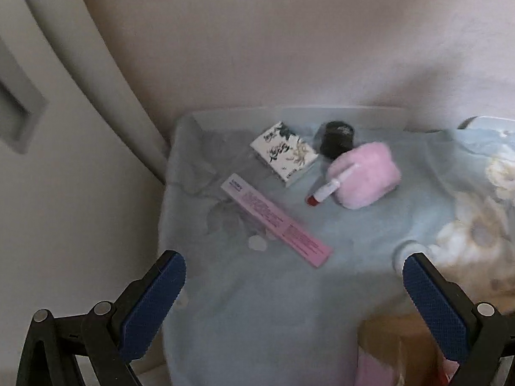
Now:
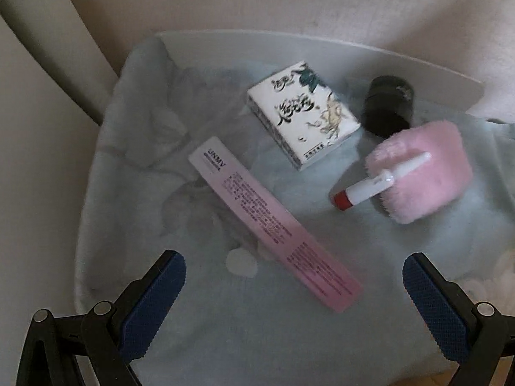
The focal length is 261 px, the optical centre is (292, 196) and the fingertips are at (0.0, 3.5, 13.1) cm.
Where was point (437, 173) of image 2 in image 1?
[366, 175]
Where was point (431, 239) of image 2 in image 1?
[379, 219]
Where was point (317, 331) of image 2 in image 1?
[307, 281]
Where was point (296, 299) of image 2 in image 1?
[292, 262]
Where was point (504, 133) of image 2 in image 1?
[437, 138]
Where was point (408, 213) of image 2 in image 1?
[352, 201]
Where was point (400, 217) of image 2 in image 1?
[348, 204]
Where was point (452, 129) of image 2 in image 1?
[379, 145]
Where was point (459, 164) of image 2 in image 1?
[386, 167]
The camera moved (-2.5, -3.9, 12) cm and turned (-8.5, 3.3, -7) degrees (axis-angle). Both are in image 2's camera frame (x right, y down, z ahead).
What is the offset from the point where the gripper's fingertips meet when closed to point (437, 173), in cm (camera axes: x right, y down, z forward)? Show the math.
Match in image 1: (366, 175)
Lens distortion: too large to triangulate
Estimated depth: about 17.1 cm
Right of the camera: about 10.7 cm
Down from the camera: about -1.7 cm
From the fingertips = (right, down, depth) - fingertips = (10.7, -1.7, 17.1) - (0.0, 3.5, 13.1) = (10.7, -5.2, 4.0) cm
Between the fingers? no
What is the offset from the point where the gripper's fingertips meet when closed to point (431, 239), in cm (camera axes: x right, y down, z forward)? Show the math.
Match in image 1: (379, 219)
Lens distortion: too large to triangulate
Estimated depth: about 17.9 cm
Right of the camera: about 10.7 cm
Down from the camera: about 3.3 cm
From the fingertips = (right, down, depth) - fingertips = (10.7, 3.3, 17.9) - (0.0, 3.5, 13.1) = (10.7, -0.2, 4.8) cm
Between the fingers? no
